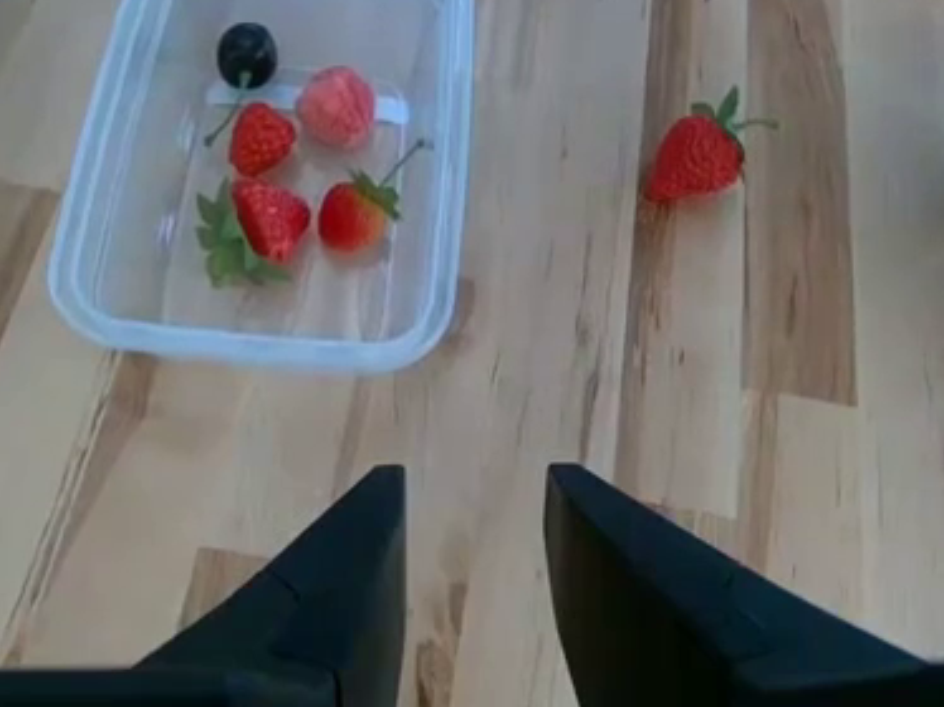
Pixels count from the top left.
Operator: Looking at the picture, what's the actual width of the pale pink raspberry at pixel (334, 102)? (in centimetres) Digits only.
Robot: 2.9
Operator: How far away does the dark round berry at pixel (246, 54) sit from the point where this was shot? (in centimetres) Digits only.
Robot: 32.0
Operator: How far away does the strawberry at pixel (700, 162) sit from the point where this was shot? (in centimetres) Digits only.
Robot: 30.6
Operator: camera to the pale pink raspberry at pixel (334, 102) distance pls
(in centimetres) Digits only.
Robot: 30.9
